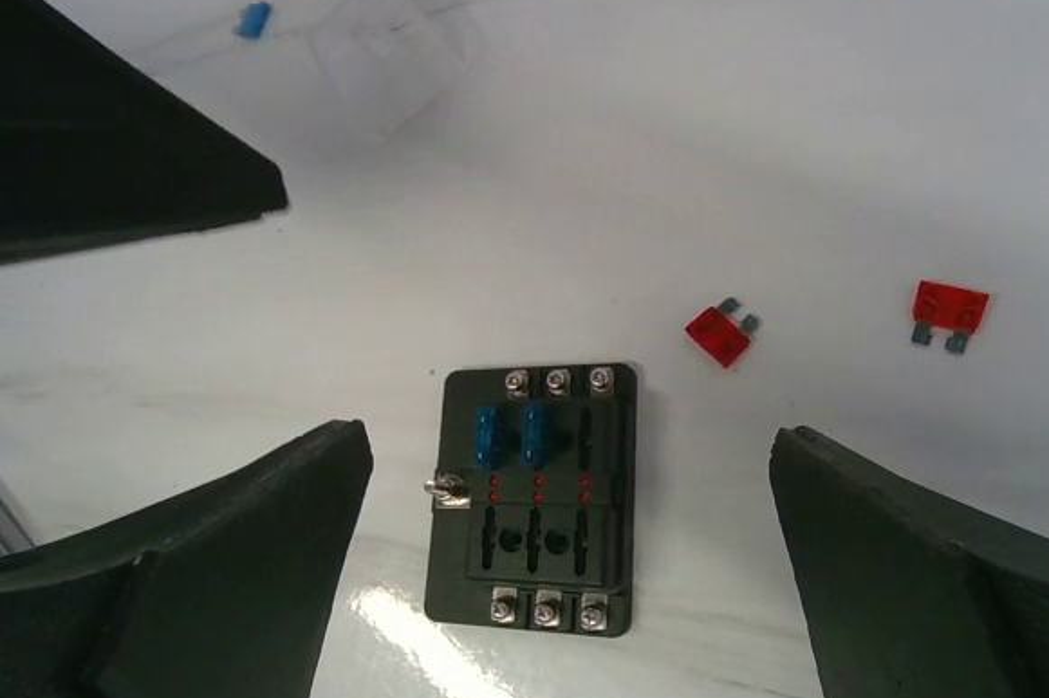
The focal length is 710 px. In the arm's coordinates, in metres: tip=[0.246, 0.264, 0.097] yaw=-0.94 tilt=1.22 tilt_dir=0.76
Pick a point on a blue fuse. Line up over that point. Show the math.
Blue fuse: at (492, 426)
Spot straight below the gripper: (656, 490)
Error right in the image ≈ -0.044 m
Error up in the image ≈ 0.019 m
Image right, in the arm's axes = (cos(yaw), sin(yaw)) = (cos(-0.94), sin(-0.94)) = (0.590, -0.808)
Image up, in the arm's axes = (-sin(yaw), cos(yaw)) = (0.808, 0.590)
Move = error right · image right + error up · image up = -0.044 · (0.590, -0.808) + 0.019 · (0.808, 0.590) = (-0.011, 0.047) m
Target = tip + move = (0.246, 0.264) + (-0.011, 0.047) = (0.235, 0.311) m
Length of the move = √((-0.011)² + 0.047²) = 0.048 m
Already lined up (within 0.02 m)? 0.048 ≥ 0.02, so no
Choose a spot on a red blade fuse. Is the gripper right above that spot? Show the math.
Red blade fuse: at (952, 309)
Spot straight below the gripper: (656, 490)
Error right in the image ≈ 0.092 m
Error up in the image ≈ 0.048 m
Image right, in the arm's axes = (cos(yaw), sin(yaw)) = (cos(-0.94), sin(-0.94)) = (0.590, -0.808)
Image up, in the arm's axes = (-sin(yaw), cos(yaw)) = (0.808, 0.590)
Move = error right · image right + error up · image up = 0.092 · (0.590, -0.808) + 0.048 · (0.808, 0.590) = (0.093, -0.046) m
Target = tip + move = (0.246, 0.264) + (0.093, -0.046) = (0.339, 0.218) m
Length of the move = √(0.093² + (-0.046)²) = 0.104 m
Lined up (within 0.02 m)? 0.104 ≥ 0.02, so no
